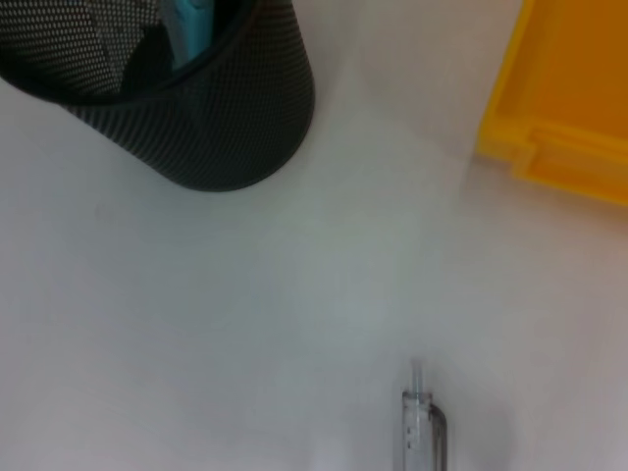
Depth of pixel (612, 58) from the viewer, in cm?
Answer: 22.8
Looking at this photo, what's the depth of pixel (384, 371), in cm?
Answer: 22.1
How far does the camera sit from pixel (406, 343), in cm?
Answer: 22.2
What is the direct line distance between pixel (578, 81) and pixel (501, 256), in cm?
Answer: 7.3
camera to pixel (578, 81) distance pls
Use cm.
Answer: 22.9
